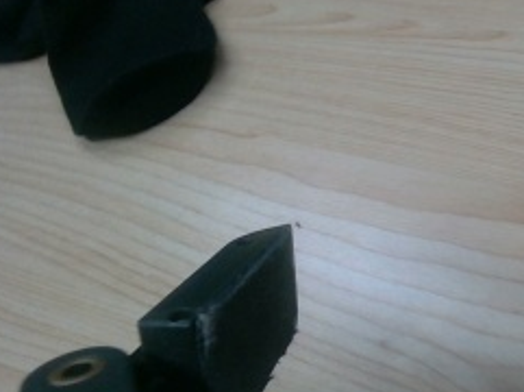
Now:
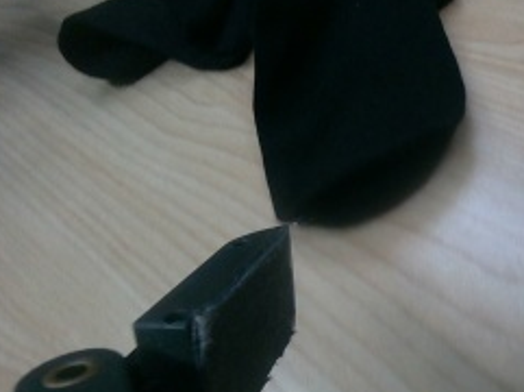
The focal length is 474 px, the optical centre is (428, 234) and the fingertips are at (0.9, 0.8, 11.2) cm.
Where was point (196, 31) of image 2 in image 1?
out of view
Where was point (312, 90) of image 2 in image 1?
[98, 51]
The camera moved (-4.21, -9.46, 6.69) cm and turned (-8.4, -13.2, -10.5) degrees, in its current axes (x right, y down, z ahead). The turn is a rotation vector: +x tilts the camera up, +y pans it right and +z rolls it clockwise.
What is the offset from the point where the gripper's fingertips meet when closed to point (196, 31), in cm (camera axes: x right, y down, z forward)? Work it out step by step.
Match in image 1: out of view, so can't triangulate
Depth by eye ≈ 21.4 cm
Right of the camera = (x - centre x) * depth / focal length = (196 - 428) * 21.4 / 474 = -10.5 cm
Down from the camera = (y - centre y) * depth / focal length = (31 - 234) * 21.4 / 474 = -9.2 cm
Offset = (right, down, depth) - fingertips = (-10.5, -9.2, 21.4) - (0.9, 0.8, 11.2) = (-11.4, -10.0, 10.2) cm
Is that point where the fingertips would close? no
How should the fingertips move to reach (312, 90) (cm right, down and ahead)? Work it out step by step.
Match in image 1: (98, 51)
Lens distortion: small
Corrected for the turn = (98, 51) rotated by (8.4, 13.2, 10.5) degrees = (263, -54)
Parallax in y = -54 - 90 = -144 px
Pixels from centre = -54 - 234 = -288 px
Depth = (focal length * move down - pixels from centre * move ahead) / parallax = (474 * (-9.46) - (-288) * 6.69) / (-144) = (-4484.04 - (-1926.72)) / (-144) = -2557.32 / (-144) = 17.8 cm
Right of the camera = (x - centre x) * depth / focal length = (312 - 428) * 17.8 / 474 = -4.4 cm
Down from the camera = (y - centre y) * depth / focal length = (90 - 234) * 17.8 / 474 = -5.4 cm
Offset = (right, down, depth) - fingertips = (-4.4, -5.4, 17.8) - (0.9, 0.8, 11.2) = (-5.3, -6.2, 6.6) cm
Is that point where the fingertips would close? no
